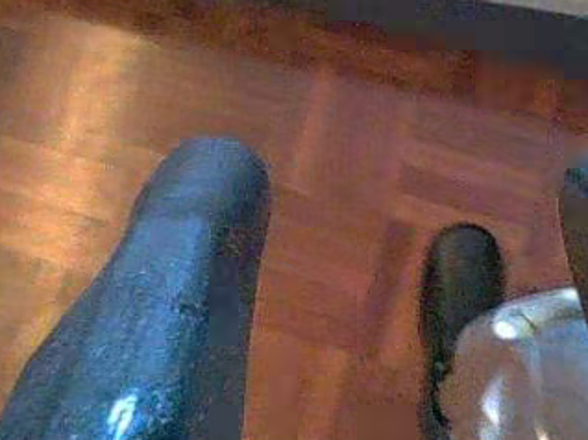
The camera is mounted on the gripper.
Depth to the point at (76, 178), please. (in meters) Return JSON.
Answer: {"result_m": 0.71}
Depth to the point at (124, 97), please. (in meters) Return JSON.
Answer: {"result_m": 0.70}
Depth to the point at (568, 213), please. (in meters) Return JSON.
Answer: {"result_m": 0.11}
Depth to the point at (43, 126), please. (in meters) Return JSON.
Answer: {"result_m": 0.71}
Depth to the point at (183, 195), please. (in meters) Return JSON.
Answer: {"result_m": 0.08}
